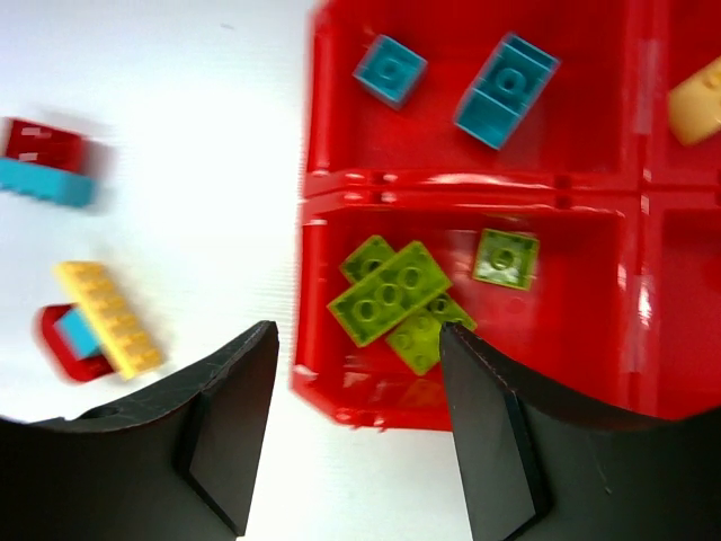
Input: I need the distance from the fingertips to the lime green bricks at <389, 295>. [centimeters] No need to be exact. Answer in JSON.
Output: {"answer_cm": 11}
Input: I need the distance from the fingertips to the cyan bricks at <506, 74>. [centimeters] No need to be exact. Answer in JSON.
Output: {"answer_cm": 18}
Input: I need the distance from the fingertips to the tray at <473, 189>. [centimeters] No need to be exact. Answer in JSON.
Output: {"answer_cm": 10}
